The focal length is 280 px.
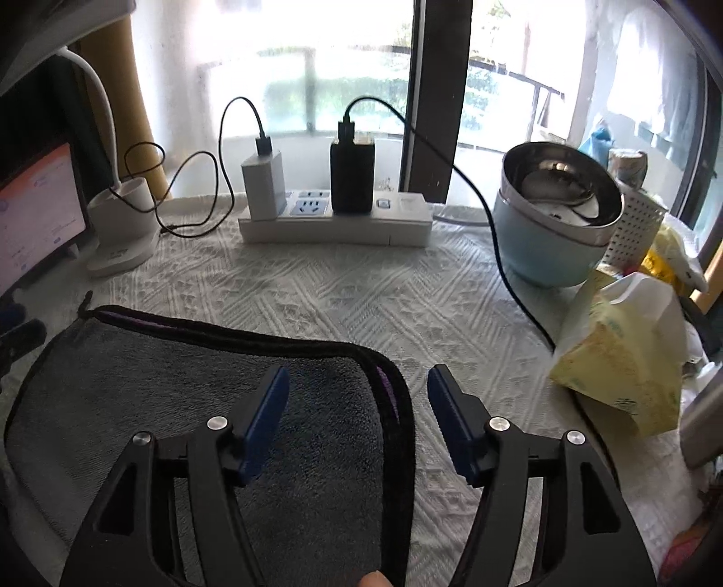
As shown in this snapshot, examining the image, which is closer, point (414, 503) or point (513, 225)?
point (414, 503)

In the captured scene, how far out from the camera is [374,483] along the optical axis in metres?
0.108

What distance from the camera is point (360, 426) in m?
0.130

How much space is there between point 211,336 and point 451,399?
15.4 centimetres

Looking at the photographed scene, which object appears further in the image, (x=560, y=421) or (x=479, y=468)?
(x=560, y=421)

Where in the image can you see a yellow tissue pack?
(628, 357)

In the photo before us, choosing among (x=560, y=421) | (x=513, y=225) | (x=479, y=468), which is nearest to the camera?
(x=479, y=468)

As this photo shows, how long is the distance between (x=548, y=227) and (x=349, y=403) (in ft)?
0.581

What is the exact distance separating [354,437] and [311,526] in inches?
2.01

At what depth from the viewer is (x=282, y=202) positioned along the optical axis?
0.819 feet

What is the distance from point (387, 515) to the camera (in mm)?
97

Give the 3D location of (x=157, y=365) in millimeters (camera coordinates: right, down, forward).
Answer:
(-132, 46, 144)

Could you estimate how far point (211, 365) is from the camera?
15.1 cm

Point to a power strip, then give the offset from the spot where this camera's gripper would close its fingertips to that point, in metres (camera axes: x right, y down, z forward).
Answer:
(335, 217), offset (-0.022, -0.108, 0.116)

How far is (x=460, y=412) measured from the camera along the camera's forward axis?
0.082 metres

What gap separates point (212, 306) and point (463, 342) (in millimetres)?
188

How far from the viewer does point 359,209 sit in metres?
0.247

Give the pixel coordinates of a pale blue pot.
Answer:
[556,212]

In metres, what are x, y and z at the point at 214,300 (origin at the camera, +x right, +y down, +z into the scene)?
(-0.114, 0.004, 0.200)

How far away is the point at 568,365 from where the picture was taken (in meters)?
0.128
